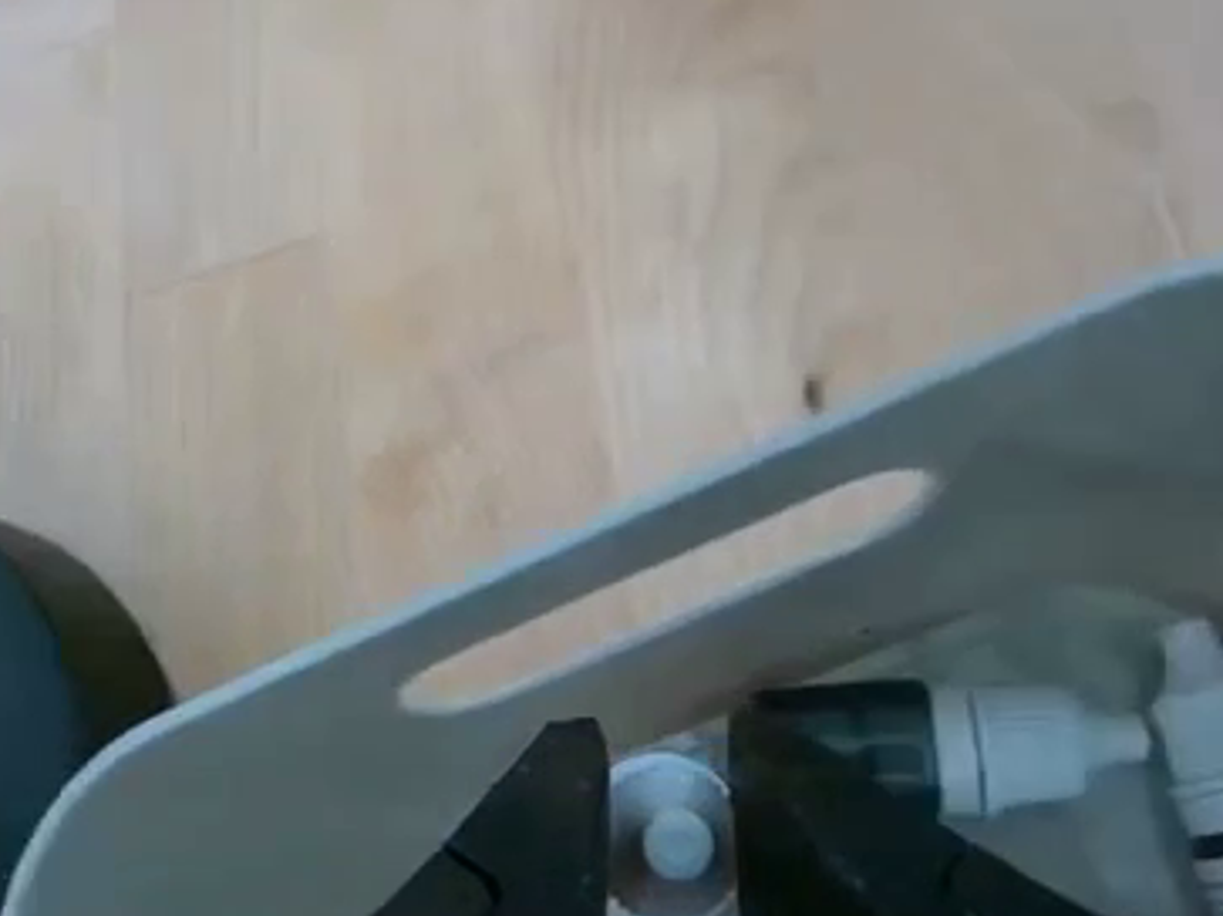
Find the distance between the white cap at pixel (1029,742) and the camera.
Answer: 13 cm.
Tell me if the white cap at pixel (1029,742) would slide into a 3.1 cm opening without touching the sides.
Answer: Yes.
